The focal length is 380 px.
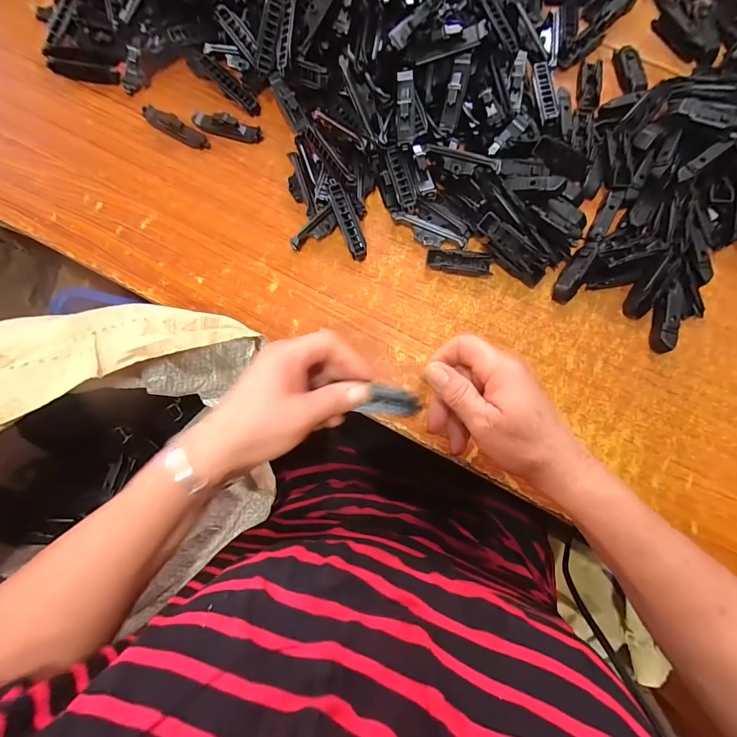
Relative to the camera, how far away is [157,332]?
0.987ft

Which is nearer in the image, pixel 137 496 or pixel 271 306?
pixel 137 496

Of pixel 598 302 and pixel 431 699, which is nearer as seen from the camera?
pixel 431 699

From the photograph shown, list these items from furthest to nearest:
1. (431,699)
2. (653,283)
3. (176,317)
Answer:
1. (653,283)
2. (176,317)
3. (431,699)

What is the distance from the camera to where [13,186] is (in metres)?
0.416

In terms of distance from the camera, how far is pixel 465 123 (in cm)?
39.0

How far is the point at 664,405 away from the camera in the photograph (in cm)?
36.8

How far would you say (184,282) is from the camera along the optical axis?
15.69 inches

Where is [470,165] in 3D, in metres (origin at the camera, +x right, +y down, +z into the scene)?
(0.100, -0.198, 0.373)

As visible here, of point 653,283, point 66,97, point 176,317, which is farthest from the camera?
point 66,97

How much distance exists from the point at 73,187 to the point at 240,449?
0.387 meters

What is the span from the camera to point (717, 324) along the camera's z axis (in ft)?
1.243

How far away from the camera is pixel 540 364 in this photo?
1.243 ft

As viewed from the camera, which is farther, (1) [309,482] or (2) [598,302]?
(1) [309,482]

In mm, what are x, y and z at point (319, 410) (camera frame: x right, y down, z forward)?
(-35, 30, 273)

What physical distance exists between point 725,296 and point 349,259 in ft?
1.255

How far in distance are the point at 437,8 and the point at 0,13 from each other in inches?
20.20

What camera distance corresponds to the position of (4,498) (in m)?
0.445

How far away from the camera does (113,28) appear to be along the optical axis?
1.370ft

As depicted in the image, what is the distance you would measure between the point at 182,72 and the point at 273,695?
58.9 centimetres

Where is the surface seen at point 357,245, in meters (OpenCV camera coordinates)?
(-0.011, -0.127, 0.394)

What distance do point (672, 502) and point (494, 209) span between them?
1.058 ft

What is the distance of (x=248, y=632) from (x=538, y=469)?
0.633 feet
